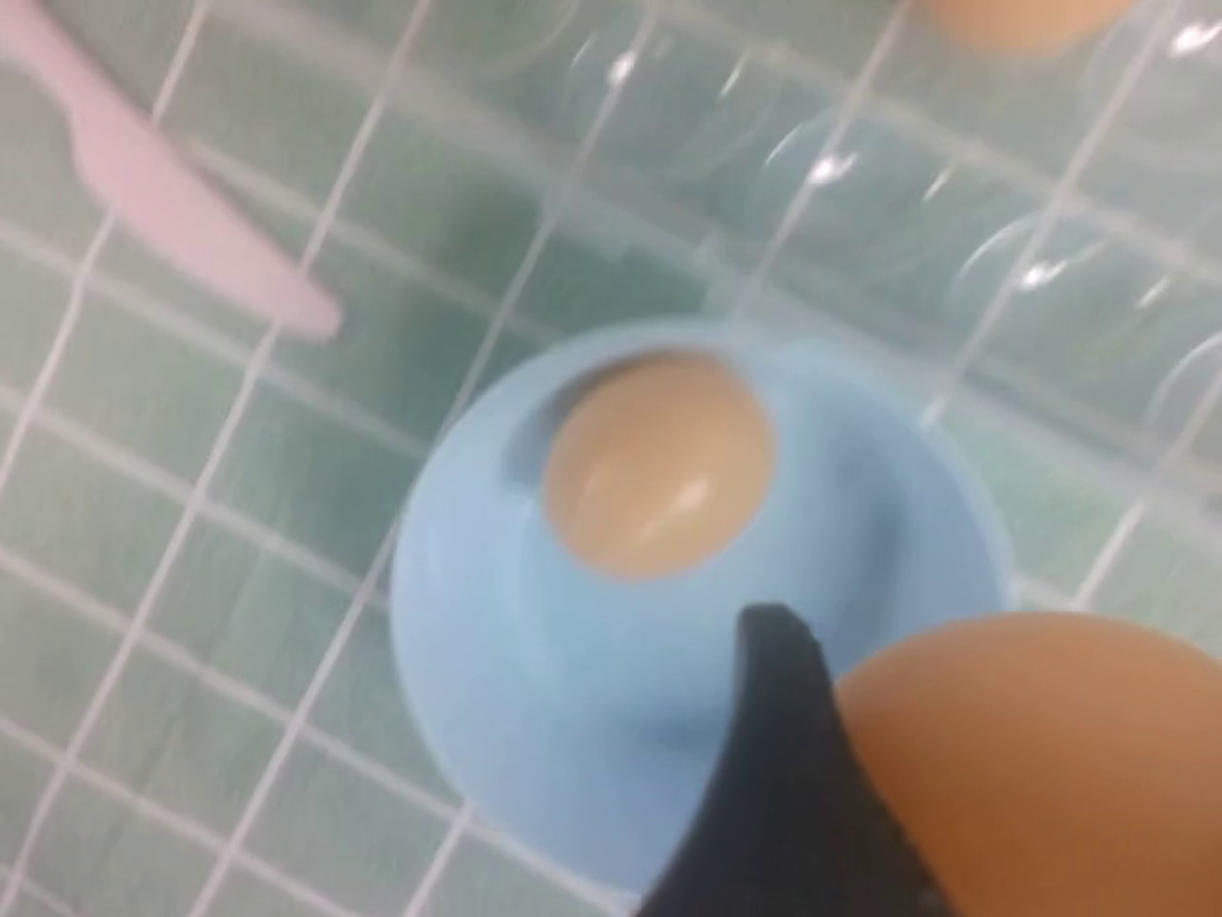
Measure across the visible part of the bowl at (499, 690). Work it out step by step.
Real size ≈ 11.5 cm
Opposite edges: (427, 749), (887, 385)
Size in pixels = √((887 − 427)² + (749 − 385)²) = 587 px
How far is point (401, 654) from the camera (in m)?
0.232
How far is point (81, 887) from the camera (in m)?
0.302
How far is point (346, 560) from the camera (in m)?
0.282
